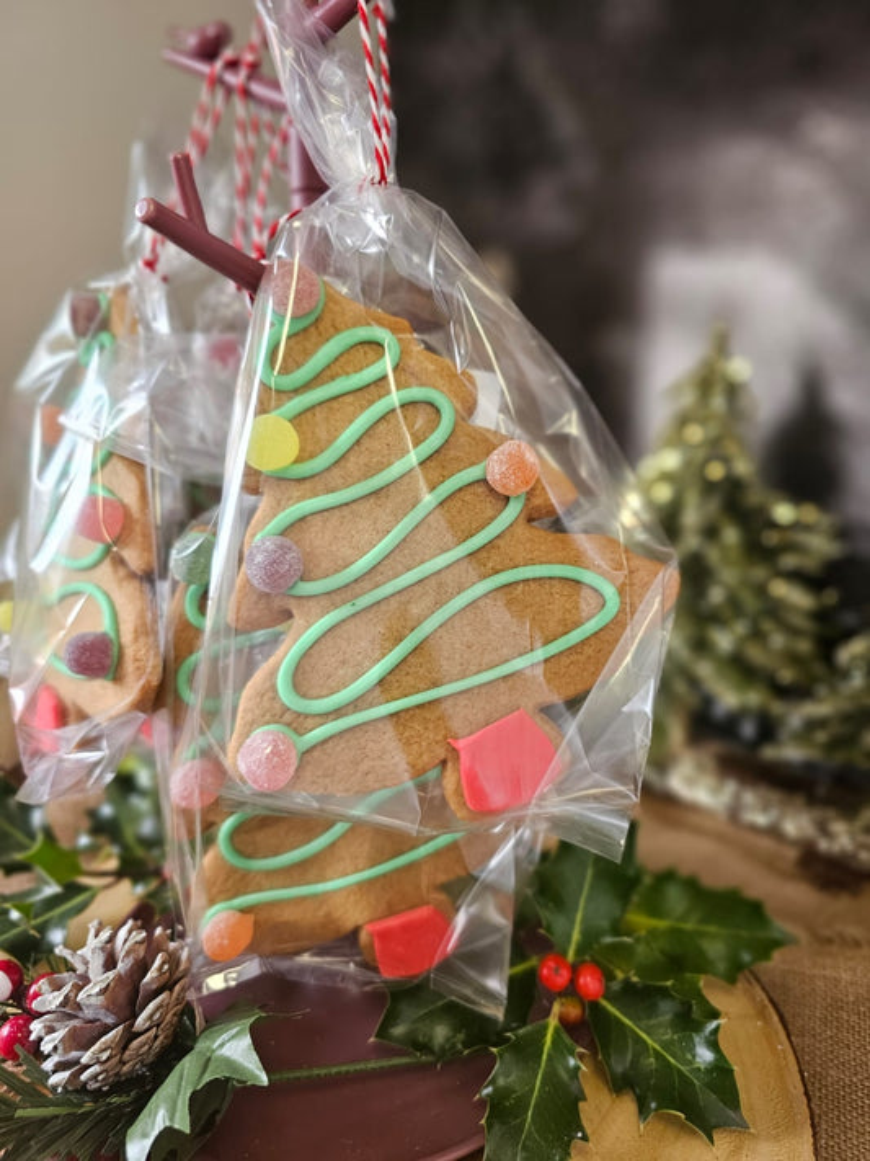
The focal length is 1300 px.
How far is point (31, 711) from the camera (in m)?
0.392
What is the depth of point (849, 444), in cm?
60.4
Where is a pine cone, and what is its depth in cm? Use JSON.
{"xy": [111, 1006], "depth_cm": 34.9}
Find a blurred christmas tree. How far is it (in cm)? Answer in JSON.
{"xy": [733, 567], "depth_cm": 59.9}
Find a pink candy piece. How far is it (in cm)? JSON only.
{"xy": [505, 763], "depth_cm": 35.7}
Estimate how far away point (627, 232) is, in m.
0.643
